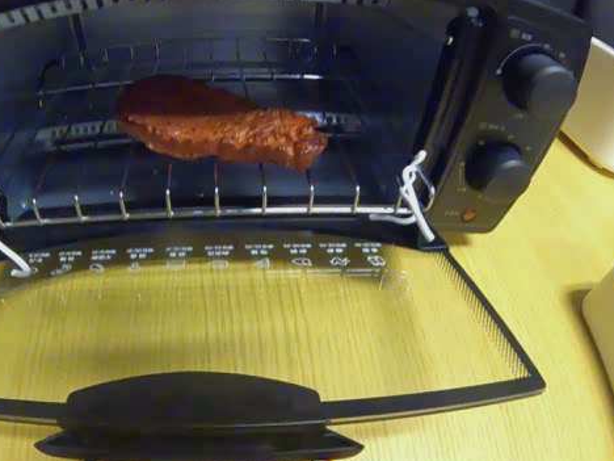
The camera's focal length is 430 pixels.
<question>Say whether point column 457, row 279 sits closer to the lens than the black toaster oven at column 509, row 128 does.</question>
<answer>no</answer>
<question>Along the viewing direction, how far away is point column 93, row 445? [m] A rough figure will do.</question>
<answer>around 0.12 m</answer>
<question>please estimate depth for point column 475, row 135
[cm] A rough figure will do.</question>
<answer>around 21 cm</answer>
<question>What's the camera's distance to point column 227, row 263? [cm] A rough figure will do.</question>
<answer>around 25 cm</answer>
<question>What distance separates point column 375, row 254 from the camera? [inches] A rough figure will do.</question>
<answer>around 10 in</answer>
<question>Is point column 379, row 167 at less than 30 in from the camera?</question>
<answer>yes</answer>
